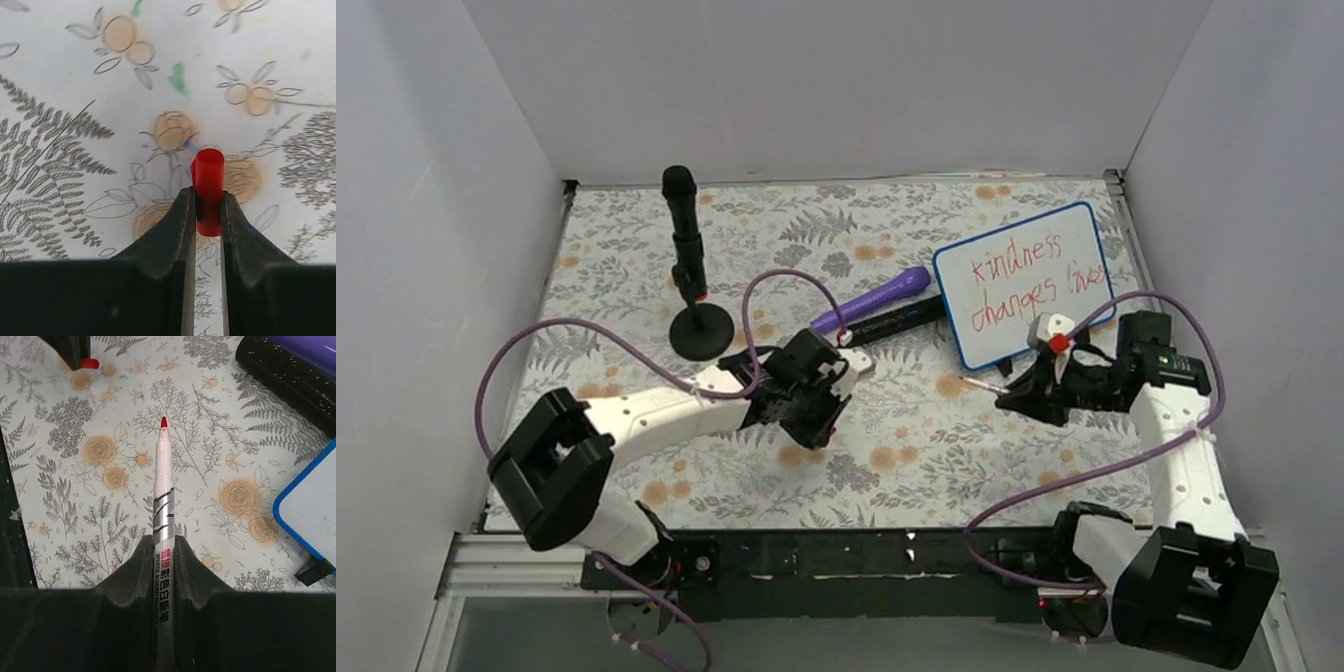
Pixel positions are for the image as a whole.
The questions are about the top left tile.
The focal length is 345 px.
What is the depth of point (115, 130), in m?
0.143
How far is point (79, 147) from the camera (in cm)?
14.5
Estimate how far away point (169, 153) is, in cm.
15.2
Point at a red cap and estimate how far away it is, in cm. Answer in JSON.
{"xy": [208, 176], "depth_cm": 12.8}
